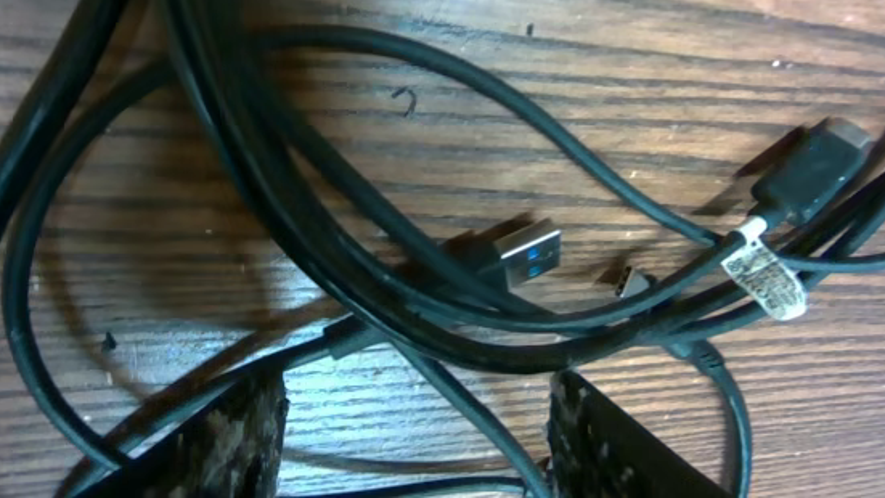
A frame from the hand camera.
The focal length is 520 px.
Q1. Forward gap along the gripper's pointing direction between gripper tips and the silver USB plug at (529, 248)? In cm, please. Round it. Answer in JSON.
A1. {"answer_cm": 2}

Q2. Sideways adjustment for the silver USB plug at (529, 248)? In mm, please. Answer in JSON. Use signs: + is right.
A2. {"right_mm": 21}

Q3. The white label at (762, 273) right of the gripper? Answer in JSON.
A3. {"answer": true}

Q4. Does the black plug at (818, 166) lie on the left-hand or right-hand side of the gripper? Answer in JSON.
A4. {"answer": "right"}

